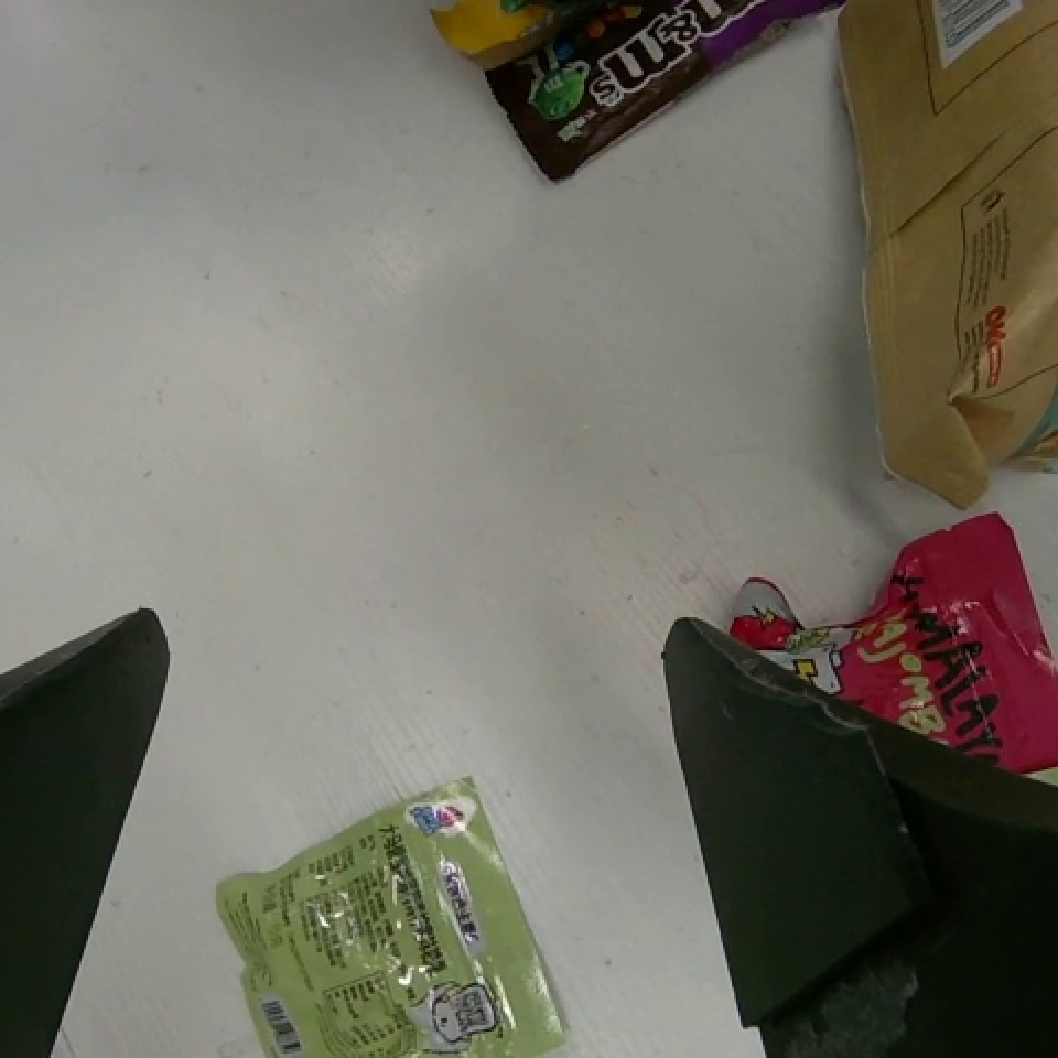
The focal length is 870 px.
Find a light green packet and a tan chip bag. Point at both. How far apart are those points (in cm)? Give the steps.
Light green packet: at (389, 946), depth ≈ 28.7 cm
Tan chip bag: at (1001, 111), depth ≈ 23.0 cm
Difference in the image plane ≈ 30.3 cm
Depth difference = 28.7 − 23.0 = 5.7 cm
Total distance = √(difference in the image plane² + depth difference²) = √(30.3² + 5.7²) = 30.8 cm
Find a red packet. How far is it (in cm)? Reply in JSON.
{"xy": [946, 660], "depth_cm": 26.9}
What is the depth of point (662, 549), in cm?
30.6
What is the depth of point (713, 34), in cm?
31.8
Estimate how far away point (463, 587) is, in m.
0.319
